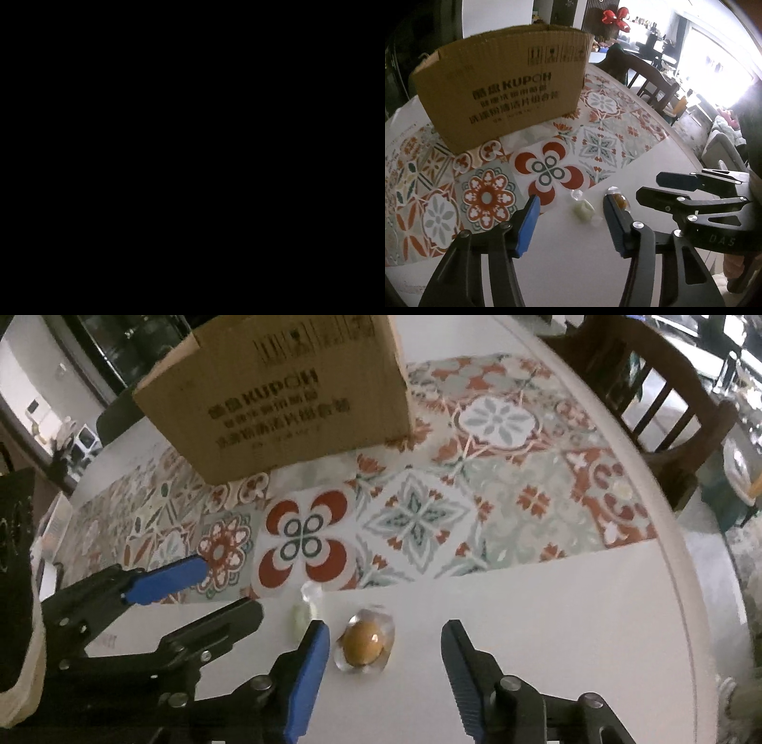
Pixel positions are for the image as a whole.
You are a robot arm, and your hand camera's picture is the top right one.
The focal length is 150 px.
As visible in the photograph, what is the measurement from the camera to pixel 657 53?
7.450 feet

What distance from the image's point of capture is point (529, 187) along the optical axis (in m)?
0.175

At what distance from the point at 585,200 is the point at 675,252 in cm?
12.5

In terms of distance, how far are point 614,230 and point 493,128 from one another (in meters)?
0.197

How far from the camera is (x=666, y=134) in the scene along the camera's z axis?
0.284 meters

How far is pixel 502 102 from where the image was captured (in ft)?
0.524

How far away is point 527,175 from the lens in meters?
0.183

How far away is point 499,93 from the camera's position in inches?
5.77

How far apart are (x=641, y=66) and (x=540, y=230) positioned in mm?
630

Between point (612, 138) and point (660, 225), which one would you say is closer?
point (660, 225)

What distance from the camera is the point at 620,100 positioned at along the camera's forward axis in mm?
323

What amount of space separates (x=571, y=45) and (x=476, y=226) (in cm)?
25.0

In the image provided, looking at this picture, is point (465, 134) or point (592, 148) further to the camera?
point (592, 148)

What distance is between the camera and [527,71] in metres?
0.143

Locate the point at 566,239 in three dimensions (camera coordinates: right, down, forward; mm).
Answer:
(-6, 89, 148)

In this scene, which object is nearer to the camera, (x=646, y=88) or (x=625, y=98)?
(x=625, y=98)

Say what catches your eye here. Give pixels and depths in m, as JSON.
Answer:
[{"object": "cardboard box", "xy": [502, 92], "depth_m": 0.148}, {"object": "pale green candy", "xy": [584, 209], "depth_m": 0.160}]

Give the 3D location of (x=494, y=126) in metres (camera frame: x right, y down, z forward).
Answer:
(-0.111, -0.049, 0.183)
